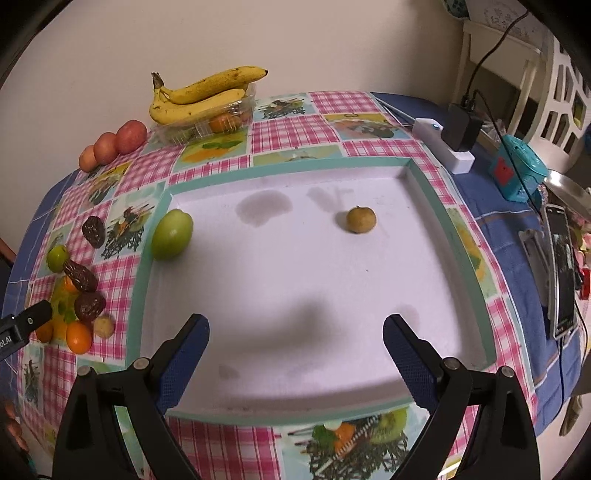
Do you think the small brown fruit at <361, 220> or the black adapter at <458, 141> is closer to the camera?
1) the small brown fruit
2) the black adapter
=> 1) the small brown fruit
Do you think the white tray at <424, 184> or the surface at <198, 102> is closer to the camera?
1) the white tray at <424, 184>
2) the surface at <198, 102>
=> 1) the white tray at <424, 184>
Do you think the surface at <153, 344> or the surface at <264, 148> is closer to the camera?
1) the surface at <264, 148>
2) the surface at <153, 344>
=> 2) the surface at <153, 344>
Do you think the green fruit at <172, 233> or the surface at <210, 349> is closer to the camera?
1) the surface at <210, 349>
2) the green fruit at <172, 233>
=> 1) the surface at <210, 349>
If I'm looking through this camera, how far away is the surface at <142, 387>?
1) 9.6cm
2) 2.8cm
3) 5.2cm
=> 3) 5.2cm
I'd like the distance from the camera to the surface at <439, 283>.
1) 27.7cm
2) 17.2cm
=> 2) 17.2cm
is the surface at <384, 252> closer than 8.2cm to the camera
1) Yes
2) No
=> 2) No
